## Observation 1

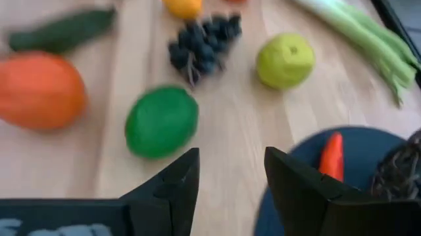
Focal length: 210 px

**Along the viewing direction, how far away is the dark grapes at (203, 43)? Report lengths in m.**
0.263 meters

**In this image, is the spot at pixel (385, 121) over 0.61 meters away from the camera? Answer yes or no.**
no

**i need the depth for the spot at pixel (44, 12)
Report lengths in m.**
0.279 meters

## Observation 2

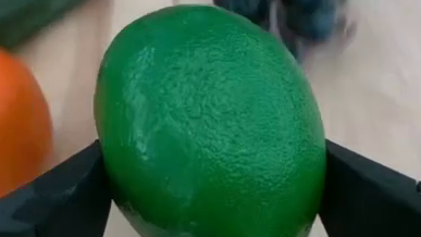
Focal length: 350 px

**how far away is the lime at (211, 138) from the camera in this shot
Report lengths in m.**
0.082 meters

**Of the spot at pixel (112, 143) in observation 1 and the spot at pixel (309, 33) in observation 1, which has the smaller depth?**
the spot at pixel (112, 143) in observation 1

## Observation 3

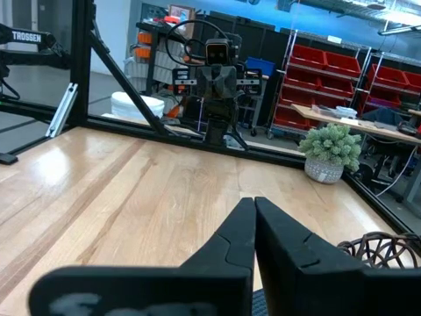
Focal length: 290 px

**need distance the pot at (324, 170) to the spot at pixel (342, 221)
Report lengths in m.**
0.171 meters

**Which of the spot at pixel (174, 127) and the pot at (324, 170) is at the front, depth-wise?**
the pot at (324, 170)

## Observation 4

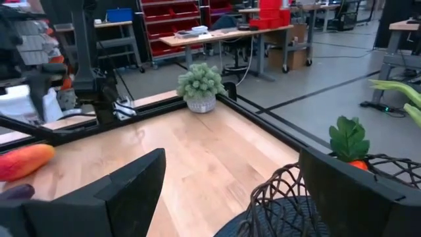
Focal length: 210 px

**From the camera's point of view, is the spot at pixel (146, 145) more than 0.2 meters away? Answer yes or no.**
yes

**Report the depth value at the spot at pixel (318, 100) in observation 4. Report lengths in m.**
2.425 meters

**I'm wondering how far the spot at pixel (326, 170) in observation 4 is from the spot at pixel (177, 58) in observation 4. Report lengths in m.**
4.431 meters

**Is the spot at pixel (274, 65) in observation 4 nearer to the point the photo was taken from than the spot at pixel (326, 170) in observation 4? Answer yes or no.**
no

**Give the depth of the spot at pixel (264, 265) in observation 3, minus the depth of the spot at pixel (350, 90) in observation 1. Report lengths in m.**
-0.266 meters

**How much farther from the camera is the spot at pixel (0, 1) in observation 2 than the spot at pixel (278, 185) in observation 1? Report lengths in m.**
0.105 meters

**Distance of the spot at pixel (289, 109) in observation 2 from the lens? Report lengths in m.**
0.090 meters

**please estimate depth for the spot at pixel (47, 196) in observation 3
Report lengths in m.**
0.423 meters

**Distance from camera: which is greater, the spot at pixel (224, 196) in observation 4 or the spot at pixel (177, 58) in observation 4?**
the spot at pixel (177, 58) in observation 4

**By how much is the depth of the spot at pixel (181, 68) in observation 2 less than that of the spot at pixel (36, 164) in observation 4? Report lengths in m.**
0.394 meters

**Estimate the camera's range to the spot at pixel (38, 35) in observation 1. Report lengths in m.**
0.232 meters

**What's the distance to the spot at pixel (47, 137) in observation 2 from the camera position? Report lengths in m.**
0.150 meters

